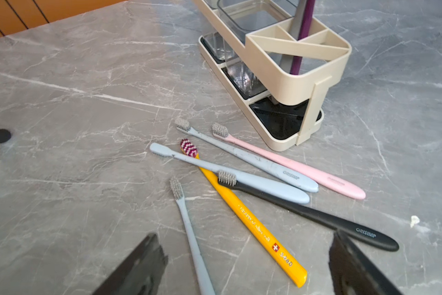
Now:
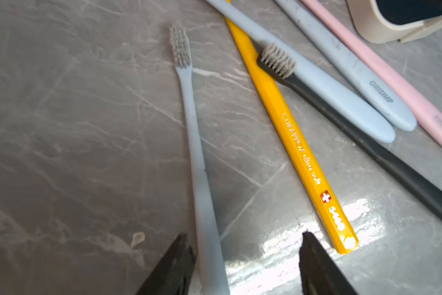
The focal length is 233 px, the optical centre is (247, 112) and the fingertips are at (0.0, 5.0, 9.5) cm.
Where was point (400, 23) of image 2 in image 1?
[286, 137]
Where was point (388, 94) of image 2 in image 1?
[295, 175]
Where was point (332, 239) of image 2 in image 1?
[290, 276]
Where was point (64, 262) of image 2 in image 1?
out of view
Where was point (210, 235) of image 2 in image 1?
out of view
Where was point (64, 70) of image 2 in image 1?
[117, 222]
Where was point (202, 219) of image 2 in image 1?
[204, 290]
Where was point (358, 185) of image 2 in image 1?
[299, 236]
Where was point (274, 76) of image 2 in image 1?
[229, 187]
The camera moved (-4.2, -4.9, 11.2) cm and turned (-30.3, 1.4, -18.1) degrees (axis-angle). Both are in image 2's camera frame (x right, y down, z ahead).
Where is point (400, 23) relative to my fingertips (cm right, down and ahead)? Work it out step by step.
Same point in image 1: (286, 137)
Lens distortion: small
Corrected for the turn = (286, 137) rotated by (30.3, -1.4, 18.1) degrees = (293, 21)
Disparity in x = 293 - 400 = -107 px
Pixels from centre = 293 - 247 = 46 px
Depth = (focal length * move right - pixels from centre * move ahead) / disparity = (233 * (-4.2) - 46 * 11.2) / (-107) = (-978.6 - 515.2) / (-107) = -1493.8 / (-107) = 14.0 cm
Right of the camera ≈ 9.3 cm
Down from the camera ≈ -5.0 cm
From the fingertips = (right, down, depth) - fingertips = (9.3, -5.0, 14.0) - (0.0, 5.0, 9.5) = (9.3, -10.0, 4.5) cm
Between the fingers? no
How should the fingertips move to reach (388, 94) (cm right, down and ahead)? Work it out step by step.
Same point in image 1: (295, 175)
Lens distortion: small
Corrected for the turn = (295, 175) rotated by (30.3, -1.4, 18.1) degrees = (286, 62)
Disparity in x = 286 - 388 = -102 px
Pixels from centre = 286 - 247 = 39 px
Depth = (focal length * move right - pixels from centre * move ahead) / disparity = (233 * (-4.2) - 39 * 11.2) / (-102) = (-978.6 - 436.8) / (-102) = -1415.4 / (-102) = 13.9 cm
Right of the camera = (x - centre x) * depth / focal length = (388 - 247) * 13.9 / 233 = 8.4 cm
Down from the camera = (y - centre y) * depth / focal length = (94 - 112) * 13.9 / 233 = -1.1 cm
From the fingertips = (right, down, depth) - fingertips = (8.4, -1.1, 13.9) - (0.0, 5.0, 9.5) = (8.4, -6.1, 4.4) cm
Between the fingers? no
